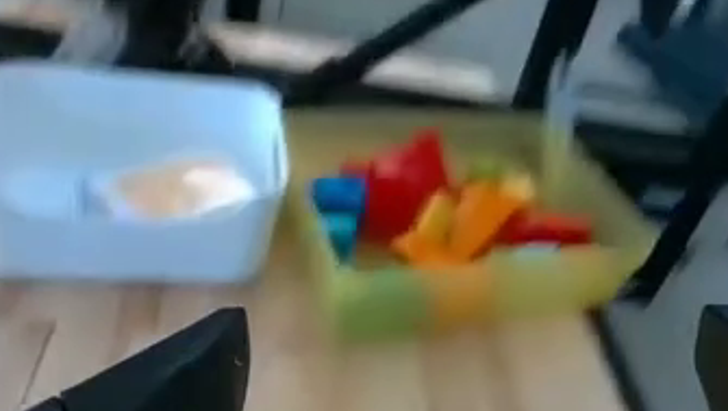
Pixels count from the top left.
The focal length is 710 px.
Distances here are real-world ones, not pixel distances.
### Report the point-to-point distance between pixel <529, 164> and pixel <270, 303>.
The vector from pixel <529, 164> to pixel <270, 303> has a length of 29.0 centimetres.

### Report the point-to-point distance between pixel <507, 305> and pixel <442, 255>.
The vector from pixel <507, 305> to pixel <442, 255> has a length of 5.9 centimetres.

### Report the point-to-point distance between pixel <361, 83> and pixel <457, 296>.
The vector from pixel <361, 83> to pixel <457, 296> has a length of 30.7 centimetres.

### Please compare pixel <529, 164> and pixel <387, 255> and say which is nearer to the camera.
Weighing pixel <529, 164> against pixel <387, 255> for camera distance, the nearer is pixel <387, 255>.

